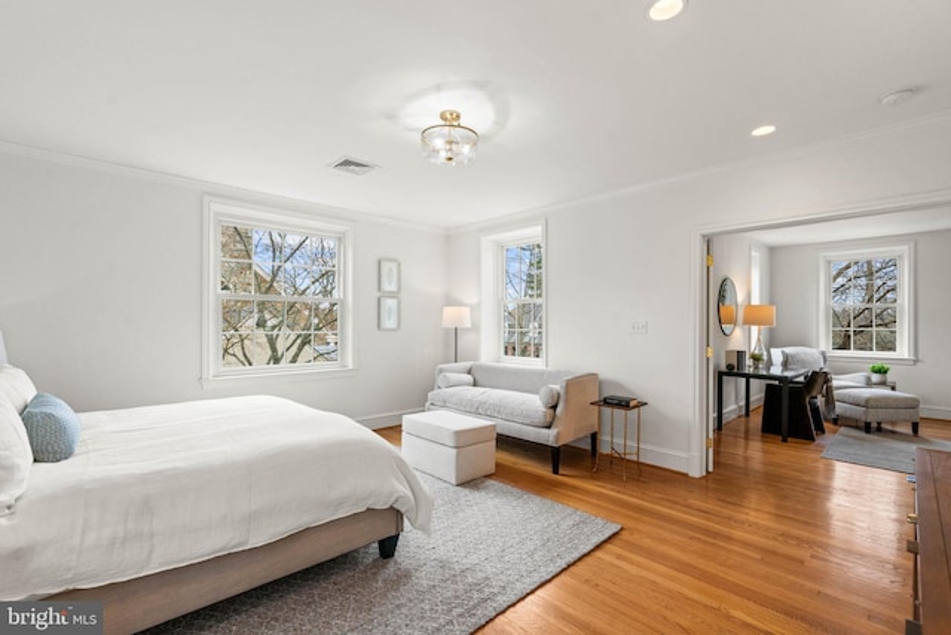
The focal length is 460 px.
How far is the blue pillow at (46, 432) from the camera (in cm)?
195.4
